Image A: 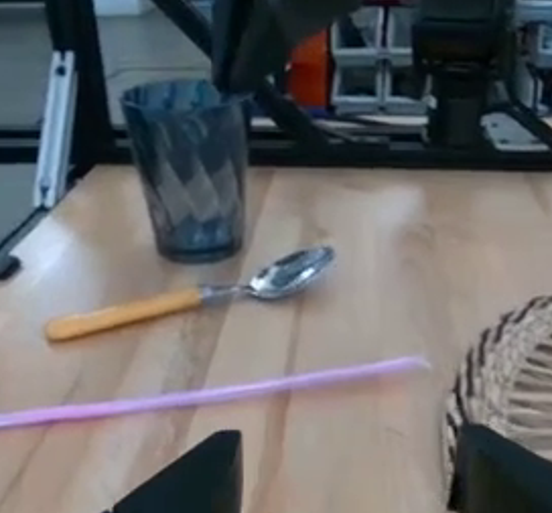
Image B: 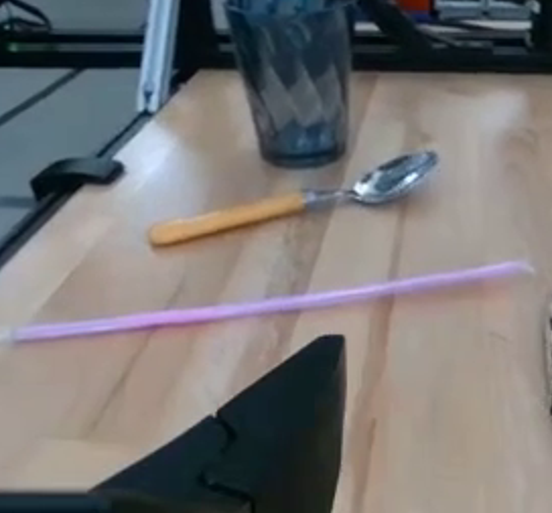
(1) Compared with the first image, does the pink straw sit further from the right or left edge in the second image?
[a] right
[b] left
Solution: [b]
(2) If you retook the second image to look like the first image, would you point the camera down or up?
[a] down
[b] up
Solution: [b]
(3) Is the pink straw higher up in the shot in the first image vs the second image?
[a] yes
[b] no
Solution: [b]
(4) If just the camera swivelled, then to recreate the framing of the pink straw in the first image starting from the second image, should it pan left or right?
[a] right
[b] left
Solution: [a]
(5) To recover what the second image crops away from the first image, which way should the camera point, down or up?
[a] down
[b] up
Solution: [b]
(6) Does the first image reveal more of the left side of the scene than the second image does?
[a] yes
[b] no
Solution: [b]
